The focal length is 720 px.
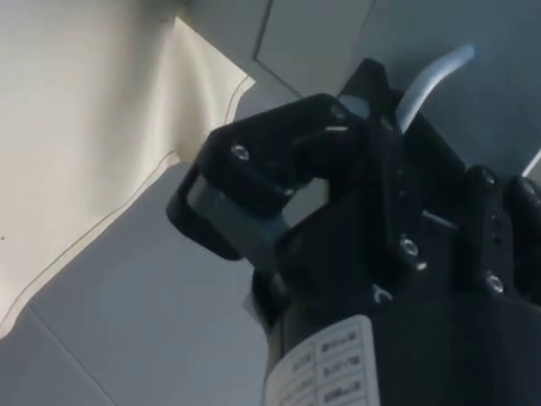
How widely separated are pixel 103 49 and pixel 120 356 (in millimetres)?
897

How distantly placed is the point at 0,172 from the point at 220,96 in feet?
0.74

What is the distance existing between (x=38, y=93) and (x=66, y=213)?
156 millimetres

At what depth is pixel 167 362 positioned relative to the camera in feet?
4.37

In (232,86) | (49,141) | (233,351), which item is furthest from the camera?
(233,351)

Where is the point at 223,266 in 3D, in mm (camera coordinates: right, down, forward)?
(-89, 122, 1384)

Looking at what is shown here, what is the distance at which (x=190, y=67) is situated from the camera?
65.2 cm

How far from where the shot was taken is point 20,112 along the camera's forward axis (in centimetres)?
54.7

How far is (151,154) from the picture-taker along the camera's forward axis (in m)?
0.70

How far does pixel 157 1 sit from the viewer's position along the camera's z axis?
1.829ft

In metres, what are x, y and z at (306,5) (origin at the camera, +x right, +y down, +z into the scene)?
(0.025, -0.135, 0.497)

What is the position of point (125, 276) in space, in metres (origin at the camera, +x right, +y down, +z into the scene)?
(-0.279, 0.142, 1.403)

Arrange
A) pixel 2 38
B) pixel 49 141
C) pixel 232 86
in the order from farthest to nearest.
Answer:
pixel 232 86, pixel 49 141, pixel 2 38

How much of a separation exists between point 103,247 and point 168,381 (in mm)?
297

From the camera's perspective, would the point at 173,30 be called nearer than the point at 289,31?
No

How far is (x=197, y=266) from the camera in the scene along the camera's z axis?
4.565ft

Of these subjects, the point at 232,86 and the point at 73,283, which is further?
the point at 73,283

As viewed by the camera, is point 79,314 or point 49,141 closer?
point 49,141

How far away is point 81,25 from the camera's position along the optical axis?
53.0 cm

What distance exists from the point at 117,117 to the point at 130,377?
0.82 metres

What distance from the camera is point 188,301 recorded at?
4.498 ft

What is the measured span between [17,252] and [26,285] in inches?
2.23

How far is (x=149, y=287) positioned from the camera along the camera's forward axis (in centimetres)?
138.9
